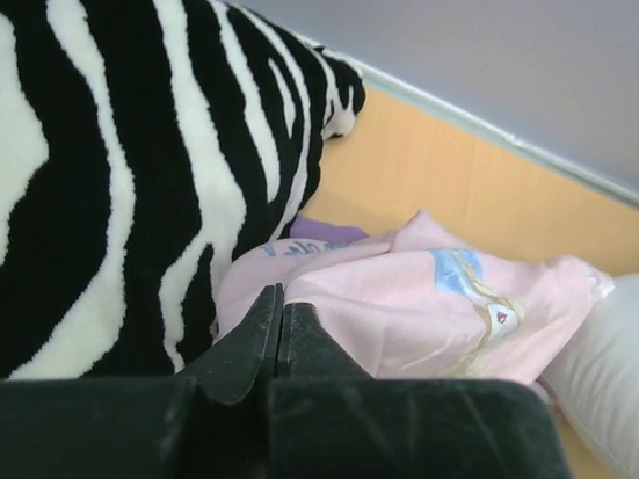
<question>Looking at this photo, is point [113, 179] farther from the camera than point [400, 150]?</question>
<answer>no</answer>
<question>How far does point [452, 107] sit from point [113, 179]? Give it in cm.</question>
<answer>approx 49.2 centimetres</answer>
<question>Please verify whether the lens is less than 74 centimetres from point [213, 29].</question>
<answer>yes</answer>
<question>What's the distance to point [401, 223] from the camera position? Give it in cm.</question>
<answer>Its depth is about 55.2 centimetres.</answer>
